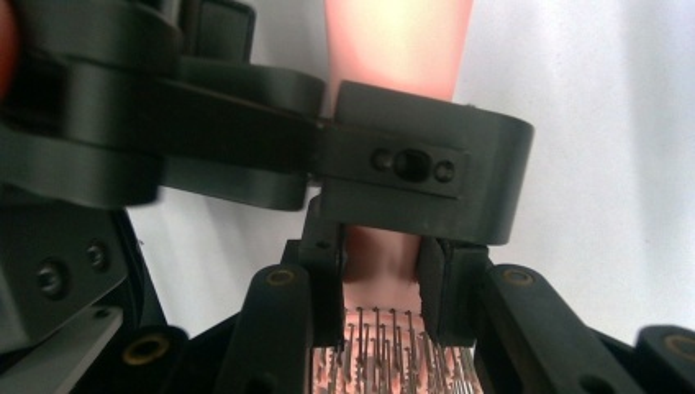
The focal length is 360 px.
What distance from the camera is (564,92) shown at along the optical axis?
0.463 feet

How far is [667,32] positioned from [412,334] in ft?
0.48

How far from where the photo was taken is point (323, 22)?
147mm

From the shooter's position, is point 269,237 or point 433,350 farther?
point 269,237

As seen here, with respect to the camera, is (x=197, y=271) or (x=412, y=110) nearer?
(x=412, y=110)

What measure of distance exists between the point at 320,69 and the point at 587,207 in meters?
0.13

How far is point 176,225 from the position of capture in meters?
0.18

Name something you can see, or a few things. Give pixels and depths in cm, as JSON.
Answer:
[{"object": "handle", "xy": [386, 261], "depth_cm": 9.0}, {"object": "bristles", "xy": [386, 348], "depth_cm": 8.6}]

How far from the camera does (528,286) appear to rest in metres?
0.07

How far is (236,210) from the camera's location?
172 millimetres

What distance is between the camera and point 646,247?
150mm

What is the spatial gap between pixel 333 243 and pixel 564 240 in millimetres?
124

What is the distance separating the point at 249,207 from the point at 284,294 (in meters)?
0.11

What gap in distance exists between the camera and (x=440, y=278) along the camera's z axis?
77 millimetres

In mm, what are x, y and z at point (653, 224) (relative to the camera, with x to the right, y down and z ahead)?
(128, 11, 147)

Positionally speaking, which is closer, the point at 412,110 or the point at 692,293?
the point at 412,110

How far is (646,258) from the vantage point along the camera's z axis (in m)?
0.15

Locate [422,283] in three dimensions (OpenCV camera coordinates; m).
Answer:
(0.019, 0.022, 0.089)
